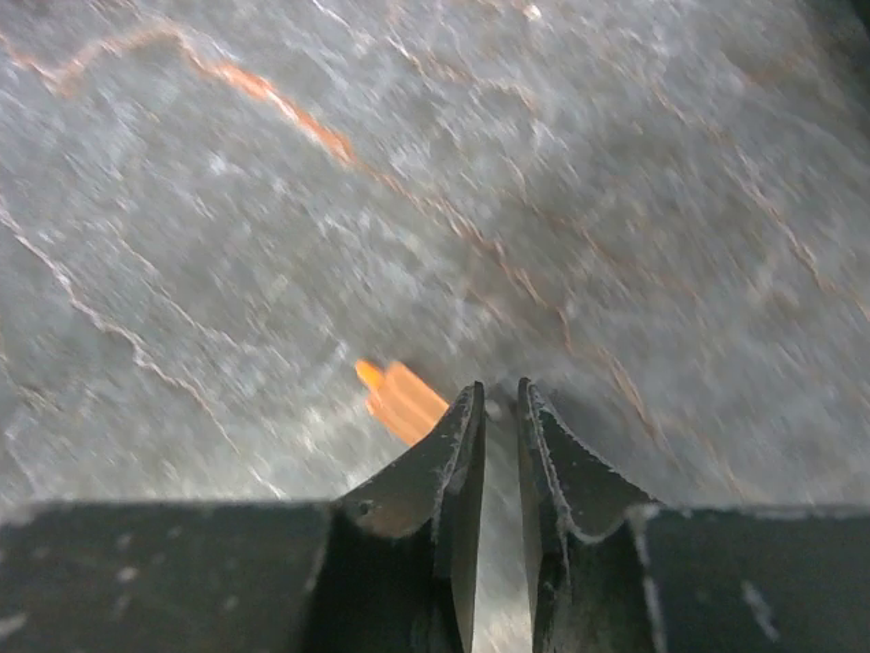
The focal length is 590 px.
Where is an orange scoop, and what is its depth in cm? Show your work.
Pixel: (402, 404)
Opposite edges: (376, 416), (413, 374)
Size in the image = √((413 − 376)² + (416 − 374)²) = 56 px
Physical size ≈ 1.5 cm
Distance = focal length × physical size ÷ size in the image = 590 × 1.5 ÷ 56 = 15.8 cm
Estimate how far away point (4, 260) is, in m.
0.185
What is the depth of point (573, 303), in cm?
15.3
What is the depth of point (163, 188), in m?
0.176
